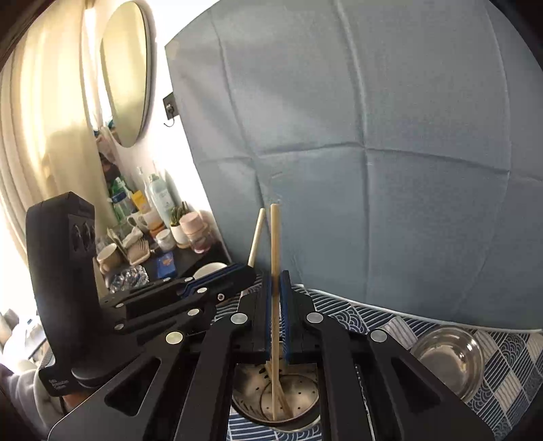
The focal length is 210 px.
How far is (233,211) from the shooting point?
1.523 ft

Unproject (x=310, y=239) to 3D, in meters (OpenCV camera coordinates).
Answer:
(0.071, 0.026, 0.370)

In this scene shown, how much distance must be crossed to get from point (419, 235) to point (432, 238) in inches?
0.81

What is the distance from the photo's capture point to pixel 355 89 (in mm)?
195

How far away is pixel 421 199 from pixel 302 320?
0.236m

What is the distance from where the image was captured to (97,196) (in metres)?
0.730

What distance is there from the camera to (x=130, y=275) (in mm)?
465

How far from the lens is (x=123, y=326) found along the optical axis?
0.287ft

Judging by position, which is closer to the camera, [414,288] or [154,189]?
[414,288]

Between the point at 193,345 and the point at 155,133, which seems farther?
the point at 155,133

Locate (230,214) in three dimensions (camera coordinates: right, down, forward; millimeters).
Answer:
(-94, -24, 480)

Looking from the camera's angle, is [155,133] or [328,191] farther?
[155,133]

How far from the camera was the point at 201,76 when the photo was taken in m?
0.302

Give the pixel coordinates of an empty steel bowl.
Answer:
(448,356)

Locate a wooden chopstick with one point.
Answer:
[275,244]

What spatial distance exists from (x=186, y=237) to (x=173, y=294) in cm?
45.8

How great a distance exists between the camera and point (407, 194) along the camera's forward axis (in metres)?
0.223

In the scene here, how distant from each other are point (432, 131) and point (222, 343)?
268 millimetres

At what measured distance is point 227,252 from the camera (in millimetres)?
595
